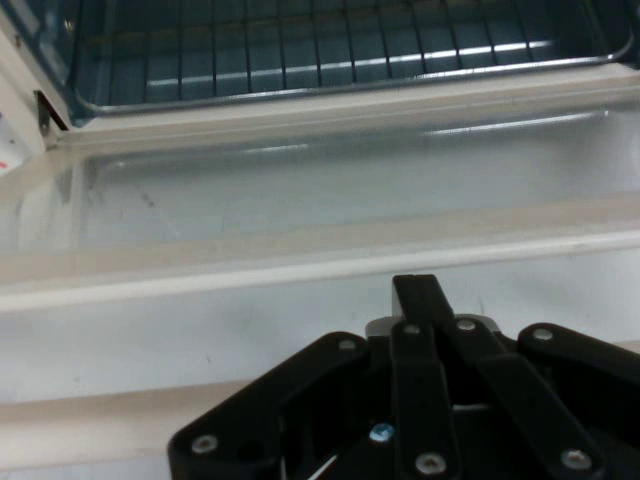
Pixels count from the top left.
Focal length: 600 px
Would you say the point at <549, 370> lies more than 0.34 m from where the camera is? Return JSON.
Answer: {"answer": false}
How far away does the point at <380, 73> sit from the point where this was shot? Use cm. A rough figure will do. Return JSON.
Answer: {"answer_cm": 42}
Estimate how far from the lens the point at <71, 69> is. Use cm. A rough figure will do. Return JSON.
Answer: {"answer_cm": 40}
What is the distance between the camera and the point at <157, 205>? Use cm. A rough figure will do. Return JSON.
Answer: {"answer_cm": 41}
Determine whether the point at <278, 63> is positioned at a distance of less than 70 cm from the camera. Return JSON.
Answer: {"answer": true}
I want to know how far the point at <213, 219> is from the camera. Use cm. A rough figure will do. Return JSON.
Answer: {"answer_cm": 40}
